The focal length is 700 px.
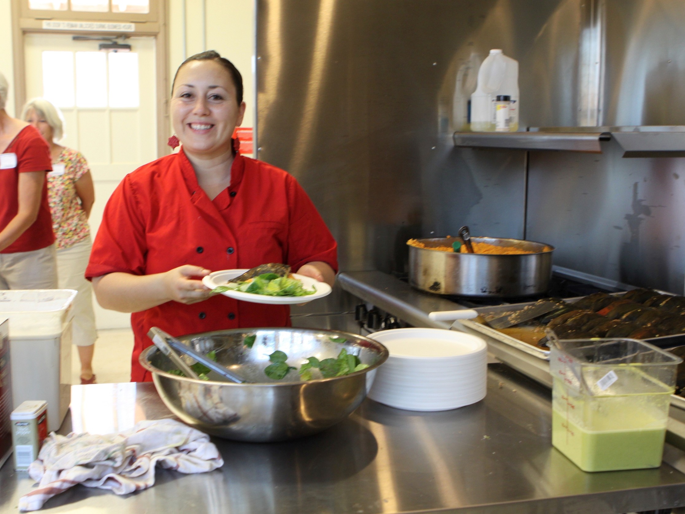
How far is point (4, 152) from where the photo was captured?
132 inches

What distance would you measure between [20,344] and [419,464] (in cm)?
71

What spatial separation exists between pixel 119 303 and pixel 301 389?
30.6 inches

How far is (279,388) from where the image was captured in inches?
43.6

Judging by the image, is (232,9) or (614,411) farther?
(232,9)

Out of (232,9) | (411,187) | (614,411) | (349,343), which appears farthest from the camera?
(232,9)

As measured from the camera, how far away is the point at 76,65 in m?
5.26

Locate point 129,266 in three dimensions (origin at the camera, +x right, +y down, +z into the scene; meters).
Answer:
(-0.55, 0.03, 1.79)

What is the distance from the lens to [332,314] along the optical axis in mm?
2858

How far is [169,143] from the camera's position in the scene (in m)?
1.93

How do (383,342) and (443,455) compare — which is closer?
(443,455)

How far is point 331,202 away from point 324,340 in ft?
4.64

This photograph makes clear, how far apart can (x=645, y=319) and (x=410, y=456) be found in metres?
0.92

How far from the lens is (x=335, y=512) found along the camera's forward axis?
1003 millimetres

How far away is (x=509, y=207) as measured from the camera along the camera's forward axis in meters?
3.02

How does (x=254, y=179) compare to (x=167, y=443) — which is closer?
(x=167, y=443)

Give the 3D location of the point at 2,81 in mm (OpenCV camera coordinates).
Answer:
(-1669, -865, 3423)

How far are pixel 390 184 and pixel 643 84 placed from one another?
1.03 meters

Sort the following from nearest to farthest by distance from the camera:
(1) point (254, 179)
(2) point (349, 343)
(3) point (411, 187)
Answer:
(2) point (349, 343) < (1) point (254, 179) < (3) point (411, 187)

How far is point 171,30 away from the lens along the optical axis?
5.25 m

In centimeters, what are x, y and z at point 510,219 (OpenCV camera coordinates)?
(74, -16, 304)

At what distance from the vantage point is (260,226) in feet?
6.11

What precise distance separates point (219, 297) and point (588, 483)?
1041 mm
